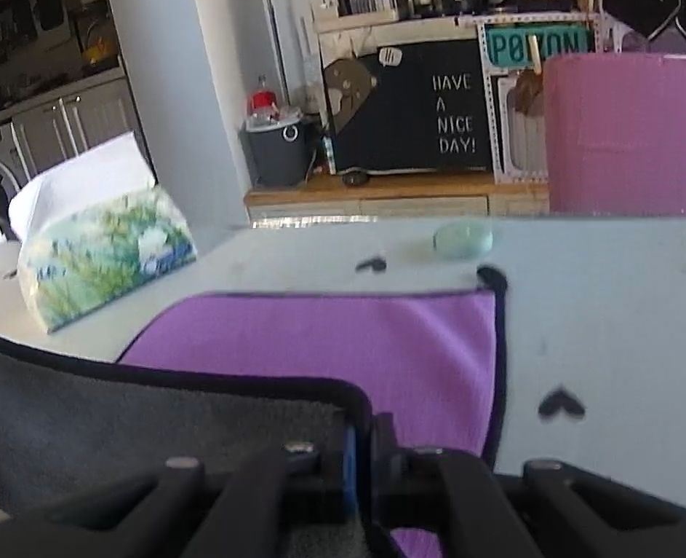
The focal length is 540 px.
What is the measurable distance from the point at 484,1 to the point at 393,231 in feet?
5.55

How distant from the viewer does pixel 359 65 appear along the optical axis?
1882mm

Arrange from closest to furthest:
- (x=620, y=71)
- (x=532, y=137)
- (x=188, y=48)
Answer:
(x=620, y=71) → (x=532, y=137) → (x=188, y=48)

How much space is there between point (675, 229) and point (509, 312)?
200 mm

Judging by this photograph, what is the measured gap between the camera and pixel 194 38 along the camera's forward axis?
190.1cm

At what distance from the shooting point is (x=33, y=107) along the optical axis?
2332mm

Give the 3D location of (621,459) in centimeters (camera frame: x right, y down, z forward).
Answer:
(14.3, 9.3, 24.2)

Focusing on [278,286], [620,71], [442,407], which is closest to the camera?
[442,407]

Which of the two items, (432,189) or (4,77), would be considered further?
(4,77)

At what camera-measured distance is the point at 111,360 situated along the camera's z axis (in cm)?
41.7

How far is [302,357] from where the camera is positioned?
36.6 cm

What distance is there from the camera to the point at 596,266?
0.40m

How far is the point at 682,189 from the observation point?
4.518 feet

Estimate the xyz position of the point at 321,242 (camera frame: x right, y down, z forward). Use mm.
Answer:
(-21, -36, 529)

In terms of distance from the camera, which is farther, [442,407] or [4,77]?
[4,77]

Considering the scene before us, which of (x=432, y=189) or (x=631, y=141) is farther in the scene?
(x=432, y=189)

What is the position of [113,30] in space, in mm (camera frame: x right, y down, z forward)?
(-1022, -1092, 2057)

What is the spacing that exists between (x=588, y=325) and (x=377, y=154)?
1777 mm

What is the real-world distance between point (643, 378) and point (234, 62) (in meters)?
2.15

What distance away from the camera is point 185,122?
2.12 metres

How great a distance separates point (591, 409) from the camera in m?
0.28

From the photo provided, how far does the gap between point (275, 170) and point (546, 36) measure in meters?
1.20

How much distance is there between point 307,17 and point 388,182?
0.90m
